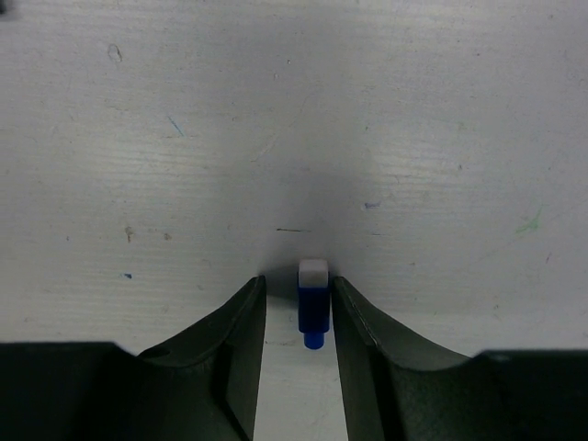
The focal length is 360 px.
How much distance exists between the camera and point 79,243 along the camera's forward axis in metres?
0.144

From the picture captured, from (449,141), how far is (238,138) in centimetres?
7.3

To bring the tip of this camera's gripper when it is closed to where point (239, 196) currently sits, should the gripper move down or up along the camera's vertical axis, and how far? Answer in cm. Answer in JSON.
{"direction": "up", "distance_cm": 2.9}

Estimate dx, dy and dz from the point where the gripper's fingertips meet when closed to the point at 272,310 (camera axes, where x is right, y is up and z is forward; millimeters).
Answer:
(-11, -19, 8)

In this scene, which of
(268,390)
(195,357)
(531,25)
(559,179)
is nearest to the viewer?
(195,357)

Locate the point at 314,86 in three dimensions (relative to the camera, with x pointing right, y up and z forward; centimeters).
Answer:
(0.4, 4.5, 11.7)

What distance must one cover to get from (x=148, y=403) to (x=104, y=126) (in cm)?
10.9

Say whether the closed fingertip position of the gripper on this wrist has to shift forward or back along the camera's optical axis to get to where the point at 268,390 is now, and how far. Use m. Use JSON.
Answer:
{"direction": "forward", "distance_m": 0.030}

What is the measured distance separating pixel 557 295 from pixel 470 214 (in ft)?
0.191

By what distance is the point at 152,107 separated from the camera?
12.0cm

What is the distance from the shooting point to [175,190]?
134mm

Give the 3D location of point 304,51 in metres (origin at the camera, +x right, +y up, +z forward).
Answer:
(0.001, 0.055, 0.113)

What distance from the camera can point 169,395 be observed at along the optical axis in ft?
0.152

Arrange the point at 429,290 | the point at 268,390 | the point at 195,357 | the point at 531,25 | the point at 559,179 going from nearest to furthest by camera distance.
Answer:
the point at 195,357, the point at 531,25, the point at 559,179, the point at 429,290, the point at 268,390

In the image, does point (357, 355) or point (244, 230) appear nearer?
point (357, 355)

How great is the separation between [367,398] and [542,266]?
0.112 meters

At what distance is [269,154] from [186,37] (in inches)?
1.76

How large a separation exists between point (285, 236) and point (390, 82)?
6.6cm

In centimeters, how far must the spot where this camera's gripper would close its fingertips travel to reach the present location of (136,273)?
6.7

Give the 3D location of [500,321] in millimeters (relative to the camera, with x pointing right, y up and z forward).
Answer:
(88, -42, 158)

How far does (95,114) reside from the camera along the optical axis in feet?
0.400

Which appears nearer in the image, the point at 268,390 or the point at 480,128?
the point at 480,128

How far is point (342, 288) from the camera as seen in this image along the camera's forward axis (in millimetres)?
127

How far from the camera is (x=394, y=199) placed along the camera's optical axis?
0.134m

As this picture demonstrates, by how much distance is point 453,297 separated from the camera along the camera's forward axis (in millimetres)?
153

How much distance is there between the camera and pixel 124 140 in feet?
0.412

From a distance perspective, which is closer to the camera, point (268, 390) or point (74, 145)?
point (74, 145)
